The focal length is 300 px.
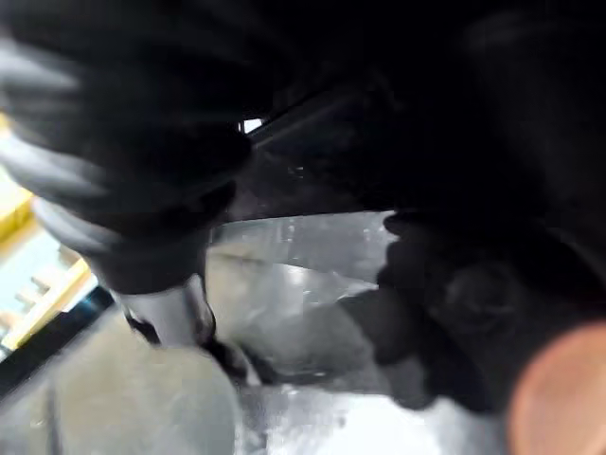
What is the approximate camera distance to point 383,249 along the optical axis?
12.0cm

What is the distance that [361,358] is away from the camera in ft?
0.355

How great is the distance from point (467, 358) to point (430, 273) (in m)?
0.029

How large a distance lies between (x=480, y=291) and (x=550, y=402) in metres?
0.030

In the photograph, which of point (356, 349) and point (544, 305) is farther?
point (356, 349)

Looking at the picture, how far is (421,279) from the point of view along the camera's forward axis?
104 millimetres

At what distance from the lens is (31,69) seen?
6.5cm

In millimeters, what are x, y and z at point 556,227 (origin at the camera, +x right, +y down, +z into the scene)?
(70, -4, 78)

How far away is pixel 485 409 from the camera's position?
7.4 centimetres

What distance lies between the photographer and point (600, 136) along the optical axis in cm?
9.6

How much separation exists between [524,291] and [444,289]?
0.020m

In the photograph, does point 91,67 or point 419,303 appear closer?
point 91,67

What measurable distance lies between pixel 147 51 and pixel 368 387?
0.117 metres

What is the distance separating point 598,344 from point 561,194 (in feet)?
0.128

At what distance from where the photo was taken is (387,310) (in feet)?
0.350

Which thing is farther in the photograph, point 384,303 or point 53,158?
point 384,303

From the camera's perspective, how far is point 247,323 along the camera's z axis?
0.137m

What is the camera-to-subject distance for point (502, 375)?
7.7 centimetres

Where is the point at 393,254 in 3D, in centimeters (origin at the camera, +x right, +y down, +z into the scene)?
(4.0, 0.5, 11.5)

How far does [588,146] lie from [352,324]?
0.103m

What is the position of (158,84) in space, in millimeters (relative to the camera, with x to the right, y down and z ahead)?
(-32, -38, 73)
